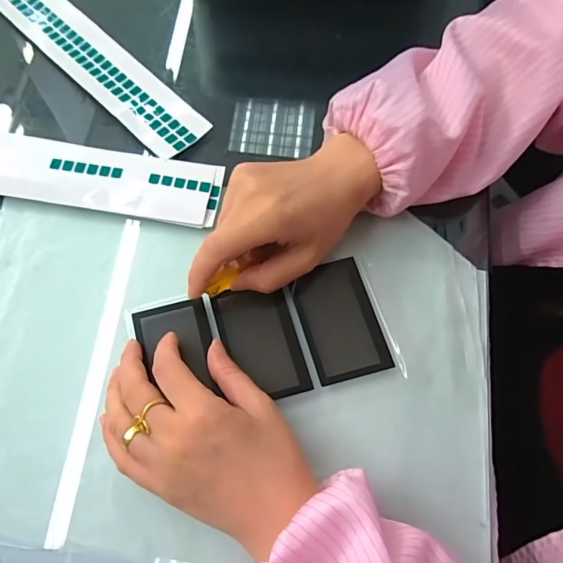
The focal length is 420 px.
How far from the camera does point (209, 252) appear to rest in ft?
0.825

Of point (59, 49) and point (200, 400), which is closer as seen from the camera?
point (200, 400)

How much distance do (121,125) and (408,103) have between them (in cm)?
21.9

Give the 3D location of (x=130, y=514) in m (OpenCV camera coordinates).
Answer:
(-0.099, 0.153, 0.249)

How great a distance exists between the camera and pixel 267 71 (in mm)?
519

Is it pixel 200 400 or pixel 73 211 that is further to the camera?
pixel 73 211

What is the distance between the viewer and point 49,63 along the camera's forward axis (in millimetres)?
368

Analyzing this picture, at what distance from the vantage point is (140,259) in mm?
308

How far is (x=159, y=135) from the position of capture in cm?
34.7

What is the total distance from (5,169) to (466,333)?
36.9cm

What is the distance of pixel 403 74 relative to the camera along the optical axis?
29.5 centimetres

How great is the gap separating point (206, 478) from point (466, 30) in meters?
0.344

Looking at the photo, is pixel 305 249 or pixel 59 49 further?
pixel 59 49

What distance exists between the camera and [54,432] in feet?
0.858

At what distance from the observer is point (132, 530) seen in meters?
0.244

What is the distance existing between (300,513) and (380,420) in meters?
0.099

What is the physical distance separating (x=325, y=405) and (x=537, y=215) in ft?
0.735

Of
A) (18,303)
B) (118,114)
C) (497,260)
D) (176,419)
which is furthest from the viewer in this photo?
(497,260)

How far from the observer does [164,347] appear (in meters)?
0.250

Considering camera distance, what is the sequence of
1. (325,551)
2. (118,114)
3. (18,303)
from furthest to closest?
(118,114)
(18,303)
(325,551)

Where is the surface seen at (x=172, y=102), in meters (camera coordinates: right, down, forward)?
(-0.093, -0.147, 0.357)

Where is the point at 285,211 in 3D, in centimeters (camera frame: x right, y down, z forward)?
(0.1, -4.0, 25.6)

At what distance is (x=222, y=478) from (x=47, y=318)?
181 mm
